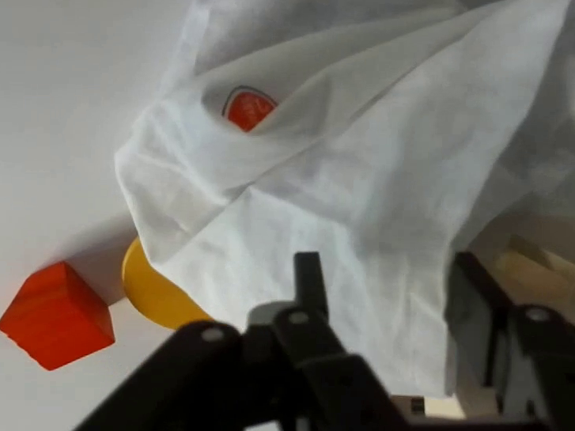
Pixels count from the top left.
From this vantage point, how far off is the white bag near (x=342, y=201)? Around 18.7 cm.
Does point (x=182, y=60) lie beyond 40 cm of the camera? no
Depth to point (x=501, y=344), please. Depth: 13.2 cm.
how far point (x=501, y=344) from the white bag near (x=342, y=201) roughly 7.1 cm
Which one is farther, camera-wise: point (x=394, y=119) or point (x=205, y=39)? It would be point (x=205, y=39).
